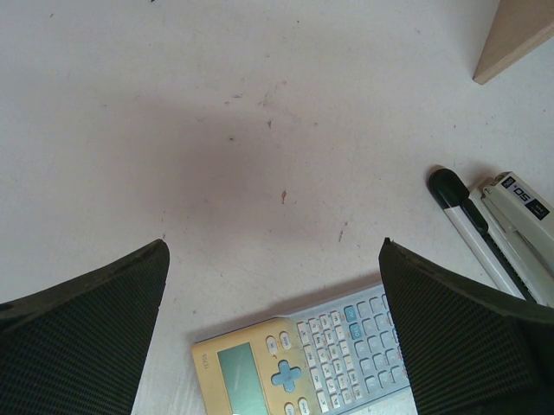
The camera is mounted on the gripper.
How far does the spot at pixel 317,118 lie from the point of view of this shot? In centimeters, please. 29.4 centimeters
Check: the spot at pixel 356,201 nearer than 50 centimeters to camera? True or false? true
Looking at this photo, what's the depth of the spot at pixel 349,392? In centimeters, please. 24.1 centimeters
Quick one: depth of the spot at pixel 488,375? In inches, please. 2.9 inches
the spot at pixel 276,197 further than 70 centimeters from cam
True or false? false
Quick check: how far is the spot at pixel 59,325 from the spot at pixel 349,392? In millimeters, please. 222 millimeters
